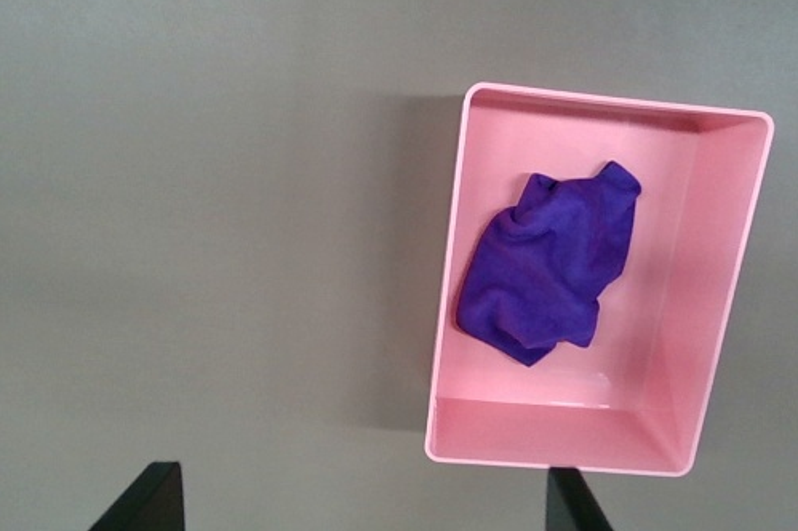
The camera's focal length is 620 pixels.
How much must you move, and which ways, to put your fingers on the cloth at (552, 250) (millimeters)? Roughly is fine.
Right by 141mm / up by 17mm / forward by 397mm
